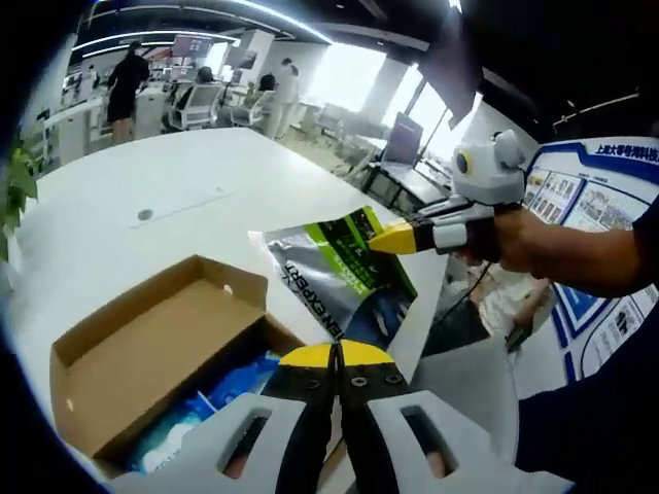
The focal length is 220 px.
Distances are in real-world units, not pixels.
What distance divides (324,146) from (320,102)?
1.232m

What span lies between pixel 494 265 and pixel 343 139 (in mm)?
2245

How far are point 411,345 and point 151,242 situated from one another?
53.2 centimetres

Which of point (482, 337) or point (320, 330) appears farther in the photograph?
point (482, 337)

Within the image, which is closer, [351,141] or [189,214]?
[189,214]

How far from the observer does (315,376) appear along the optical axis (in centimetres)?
7.1

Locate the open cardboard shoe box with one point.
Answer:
(144, 356)

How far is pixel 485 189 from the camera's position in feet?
0.562

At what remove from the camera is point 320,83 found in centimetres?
402.5

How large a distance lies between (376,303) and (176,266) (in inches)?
10.73

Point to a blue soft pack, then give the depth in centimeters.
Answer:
(210,406), 13.8 centimeters

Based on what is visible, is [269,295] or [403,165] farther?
[403,165]

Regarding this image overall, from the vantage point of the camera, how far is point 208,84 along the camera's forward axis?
157.5 centimetres

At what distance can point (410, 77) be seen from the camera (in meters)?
3.465

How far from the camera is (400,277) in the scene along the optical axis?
0.225 meters

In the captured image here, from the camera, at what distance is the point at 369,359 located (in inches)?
3.23

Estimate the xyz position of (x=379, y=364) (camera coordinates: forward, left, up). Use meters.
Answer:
(0.078, -0.017, -0.049)

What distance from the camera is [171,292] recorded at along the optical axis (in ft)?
0.793

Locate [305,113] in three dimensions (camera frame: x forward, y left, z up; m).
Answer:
(4.112, 0.709, 2.875)

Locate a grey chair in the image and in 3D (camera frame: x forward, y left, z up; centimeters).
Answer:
(464, 381), at (23.9, -19.3, -20.6)
